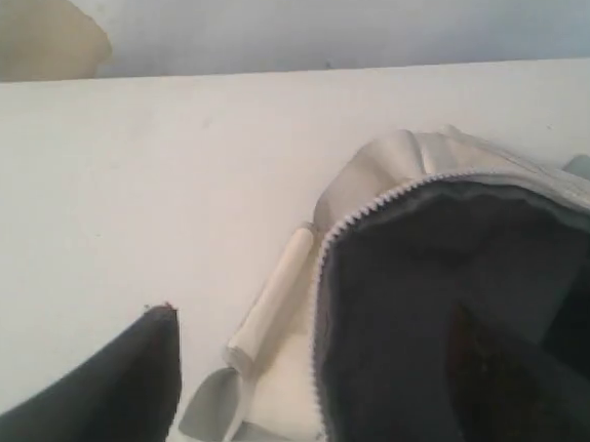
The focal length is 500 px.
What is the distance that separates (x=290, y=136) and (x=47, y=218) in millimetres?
244

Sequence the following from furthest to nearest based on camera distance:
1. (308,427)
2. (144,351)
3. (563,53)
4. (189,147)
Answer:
(563,53) → (189,147) → (308,427) → (144,351)

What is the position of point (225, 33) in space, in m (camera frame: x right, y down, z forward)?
(-0.075, -0.202, 0.538)

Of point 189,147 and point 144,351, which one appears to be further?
point 189,147

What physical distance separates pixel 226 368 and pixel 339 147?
0.269 m

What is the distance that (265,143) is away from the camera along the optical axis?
0.526 m

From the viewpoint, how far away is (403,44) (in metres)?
0.617

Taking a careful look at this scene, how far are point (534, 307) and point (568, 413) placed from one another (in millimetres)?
277

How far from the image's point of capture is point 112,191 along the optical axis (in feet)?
1.535

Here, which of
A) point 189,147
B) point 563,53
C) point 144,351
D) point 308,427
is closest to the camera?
point 144,351

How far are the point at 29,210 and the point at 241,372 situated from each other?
0.239m

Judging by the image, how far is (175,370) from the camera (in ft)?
0.378

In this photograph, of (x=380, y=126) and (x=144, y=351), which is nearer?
(x=144, y=351)

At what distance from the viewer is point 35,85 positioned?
20.28 inches

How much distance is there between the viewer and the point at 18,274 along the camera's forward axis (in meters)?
0.415

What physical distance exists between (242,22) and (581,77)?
0.429m

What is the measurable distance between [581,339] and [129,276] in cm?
35.9

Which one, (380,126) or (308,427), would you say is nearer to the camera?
(308,427)

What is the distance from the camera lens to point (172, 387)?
113 millimetres

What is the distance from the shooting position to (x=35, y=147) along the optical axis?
0.478 meters

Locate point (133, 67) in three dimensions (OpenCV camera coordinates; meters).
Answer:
(-0.175, -0.168, 0.550)

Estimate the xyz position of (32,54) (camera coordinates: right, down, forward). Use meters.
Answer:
(-0.260, -0.165, 0.505)

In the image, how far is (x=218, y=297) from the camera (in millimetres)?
432
